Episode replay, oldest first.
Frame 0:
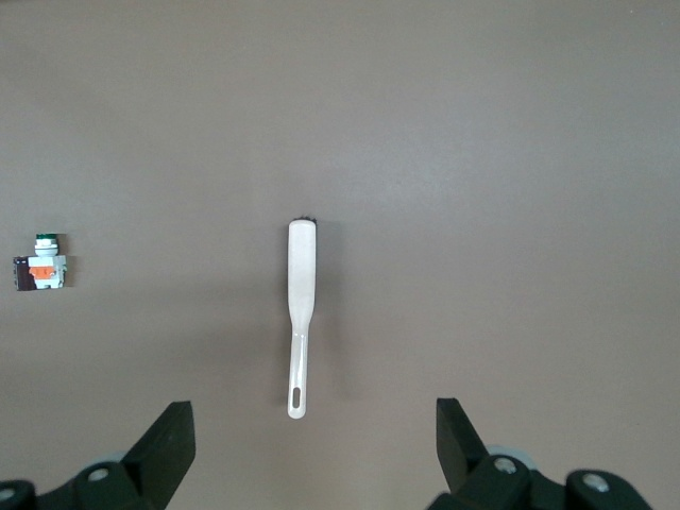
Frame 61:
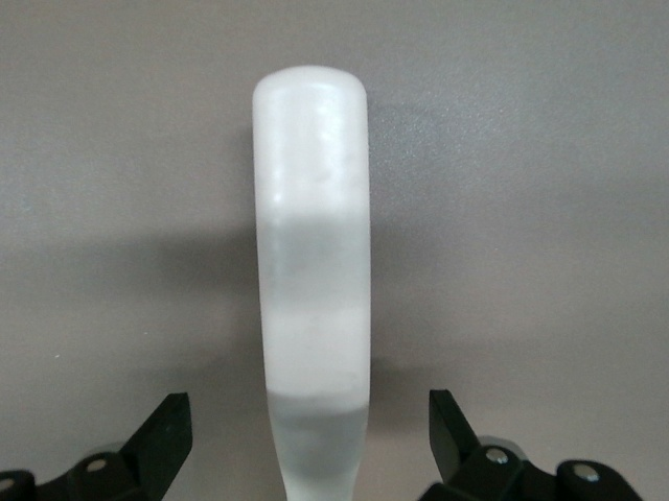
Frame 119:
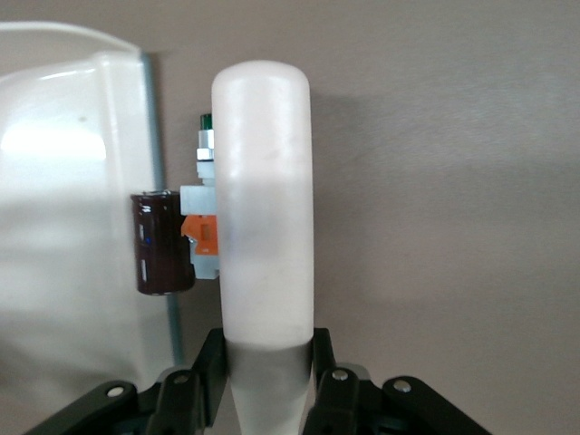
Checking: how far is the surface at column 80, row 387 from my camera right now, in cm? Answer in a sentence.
From the viewpoint of this photo, the surface at column 80, row 387 is 21.2 centimetres away.

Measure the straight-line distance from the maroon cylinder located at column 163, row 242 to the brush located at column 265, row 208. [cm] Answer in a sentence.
A string stretched from the maroon cylinder located at column 163, row 242 to the brush located at column 265, row 208 would measure 7.3 centimetres.

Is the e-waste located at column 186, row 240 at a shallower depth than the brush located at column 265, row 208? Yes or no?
No

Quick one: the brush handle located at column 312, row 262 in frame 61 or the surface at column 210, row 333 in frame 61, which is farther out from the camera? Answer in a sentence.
Between the brush handle located at column 312, row 262 in frame 61 and the surface at column 210, row 333 in frame 61, the one that lies farther from the camera is the surface at column 210, row 333 in frame 61.

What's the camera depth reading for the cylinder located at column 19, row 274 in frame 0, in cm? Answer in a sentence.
The photo places the cylinder located at column 19, row 274 in frame 0 at a depth of 62.2 centimetres.

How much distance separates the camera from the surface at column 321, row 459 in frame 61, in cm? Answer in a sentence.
The surface at column 321, row 459 in frame 61 appears at a camera distance of 13.9 centimetres.

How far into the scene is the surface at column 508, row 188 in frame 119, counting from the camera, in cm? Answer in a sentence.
The camera depth at the surface at column 508, row 188 in frame 119 is 18.3 centimetres.

